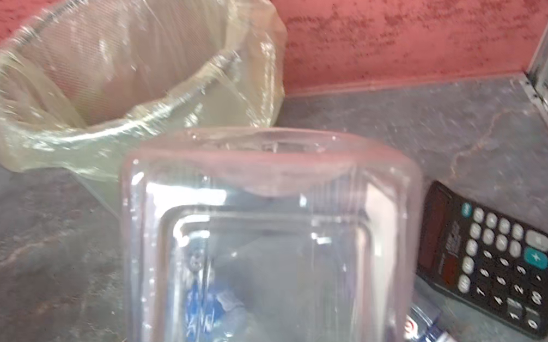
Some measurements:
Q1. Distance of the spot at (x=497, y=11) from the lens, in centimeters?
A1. 55.2cm

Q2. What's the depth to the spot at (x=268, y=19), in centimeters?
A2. 32.2cm

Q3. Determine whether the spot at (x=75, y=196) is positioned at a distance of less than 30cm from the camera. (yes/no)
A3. No

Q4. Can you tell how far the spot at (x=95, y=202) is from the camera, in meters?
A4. 0.597m

